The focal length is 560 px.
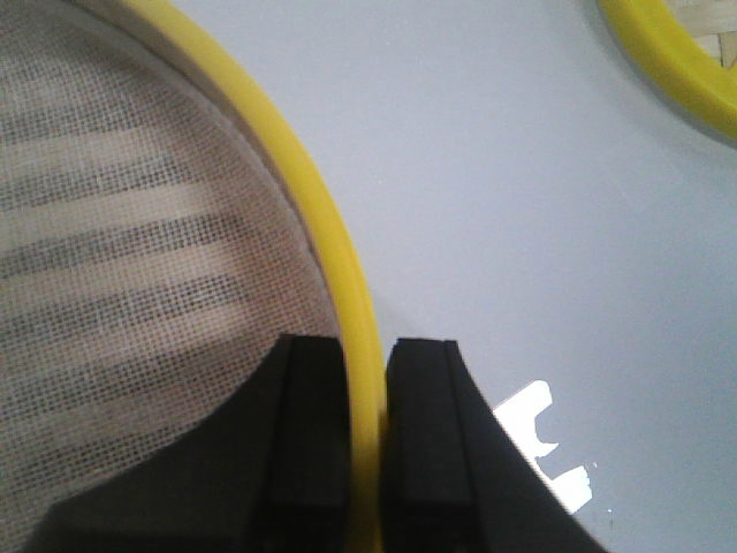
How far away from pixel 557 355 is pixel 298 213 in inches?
6.51

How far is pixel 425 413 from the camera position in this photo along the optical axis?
9.0 cm

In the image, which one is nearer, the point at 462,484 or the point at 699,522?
the point at 462,484

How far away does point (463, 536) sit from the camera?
7.2 cm

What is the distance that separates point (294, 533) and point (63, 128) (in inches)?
5.30

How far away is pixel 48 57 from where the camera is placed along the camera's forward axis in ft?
0.519

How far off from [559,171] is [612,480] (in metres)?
0.134

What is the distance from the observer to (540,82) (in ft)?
0.885

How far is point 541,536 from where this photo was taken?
67mm

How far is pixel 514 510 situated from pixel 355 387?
32 mm

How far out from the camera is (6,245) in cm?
15.3

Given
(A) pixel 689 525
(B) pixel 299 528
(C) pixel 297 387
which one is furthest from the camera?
(A) pixel 689 525

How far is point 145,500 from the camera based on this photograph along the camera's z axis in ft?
0.214

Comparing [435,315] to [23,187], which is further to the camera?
[435,315]

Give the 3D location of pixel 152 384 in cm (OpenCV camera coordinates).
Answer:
(-5.7, 3.5, 14.9)

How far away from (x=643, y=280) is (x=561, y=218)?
46mm

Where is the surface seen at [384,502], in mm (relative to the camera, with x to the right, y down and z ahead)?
(2, 36, 81)

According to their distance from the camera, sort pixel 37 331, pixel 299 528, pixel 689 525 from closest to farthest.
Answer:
pixel 299 528 → pixel 37 331 → pixel 689 525

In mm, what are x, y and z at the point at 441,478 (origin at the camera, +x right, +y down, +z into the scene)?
(10, 30, 76)

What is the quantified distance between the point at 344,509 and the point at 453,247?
17.8cm

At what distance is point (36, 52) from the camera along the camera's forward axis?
0.158 meters

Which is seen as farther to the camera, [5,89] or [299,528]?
[5,89]

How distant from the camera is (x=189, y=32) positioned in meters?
0.117
